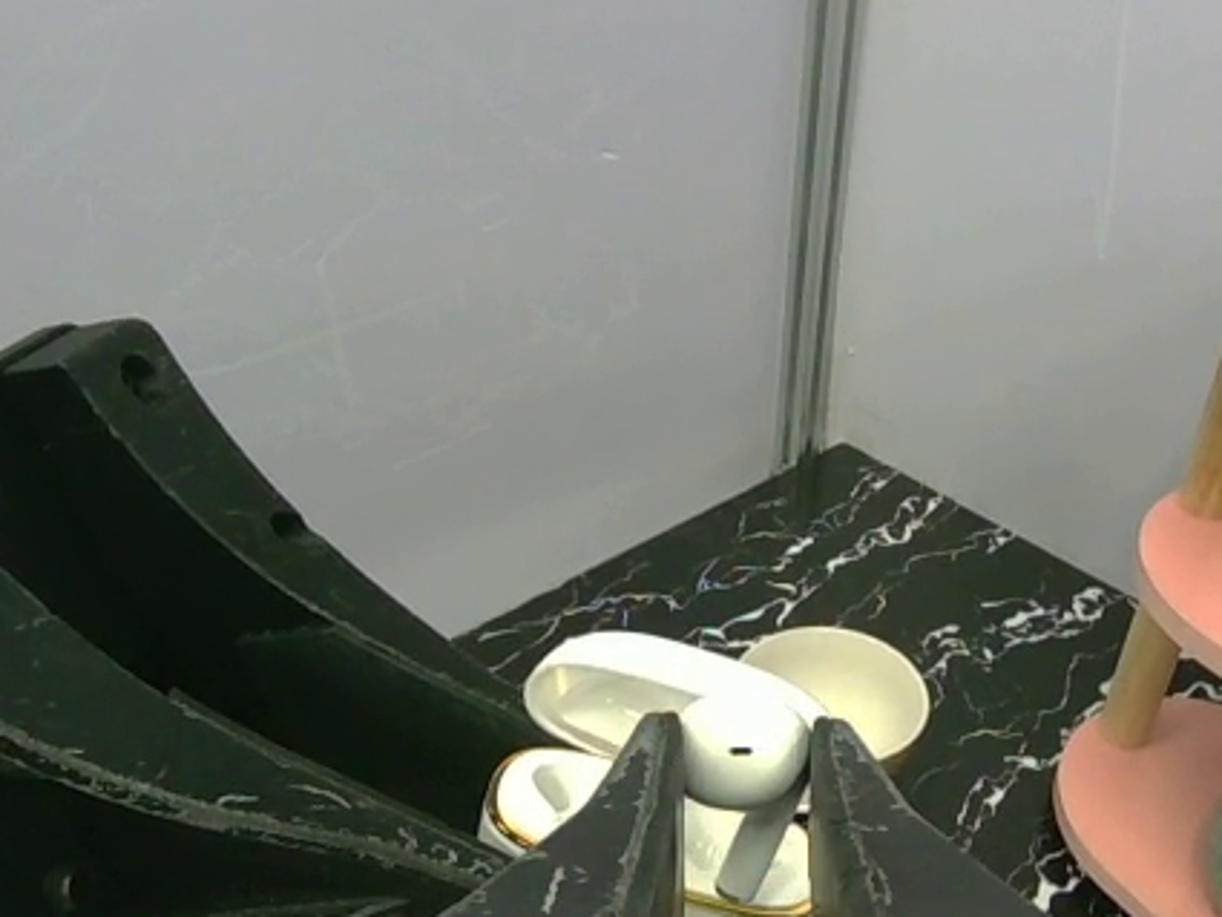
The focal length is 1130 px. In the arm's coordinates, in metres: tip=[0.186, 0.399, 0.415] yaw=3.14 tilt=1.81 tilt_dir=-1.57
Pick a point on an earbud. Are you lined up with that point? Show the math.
Earbud: at (746, 743)
Where the gripper would land, going straight down: (748, 742)
Gap right in the image ≈ -0.001 m
Gap up in the image ≈ -0.007 m
Image right, in the arm's axes = (cos(yaw), sin(yaw)) = (cos(3.14), sin(3.14)) = (-1.000, 0.002)
Image up, in the arm's axes = (-sin(yaw), cos(yaw)) = (-0.002, -1.000)
Move = gap right × image right + gap up × image up = -0.001 × (-1.000, 0.002) + (-0.007) × (-0.002, -1.000) = (0.001, 0.007) m
Goal = tip + move = (0.186, 0.399) + (0.001, 0.007) = (0.187, 0.406) m
Length of the move = √(0.001² + 0.007²) = 0.007 m
Lined up (within 0.02 m)? 0.007 < 0.02, so yes
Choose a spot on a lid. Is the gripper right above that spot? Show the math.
Lid: at (599, 682)
Where the gripper would land, going straight down: (748, 742)
Gap right in the image ≈ -0.023 m
Gap up in the image ≈ 0.023 m
Image right, in the arm's axes = (cos(yaw), sin(yaw)) = (cos(3.14), sin(3.14)) = (-1.000, 0.002)
Image up, in the arm's axes = (-sin(yaw), cos(yaw)) = (-0.002, -1.000)
Move = gap right × image right + gap up × image up = -0.023 × (-1.000, 0.002) + 0.023 × (-0.002, -1.000) = (0.023, -0.023) m
Goal = tip + move = (0.186, 0.399) + (0.023, -0.023) = (0.209, 0.376) m
Length of the move = √(0.023² + (-0.023)²) = 0.033 m
Lined up (within 0.02 m)? 0.033 ≥ 0.02, so no
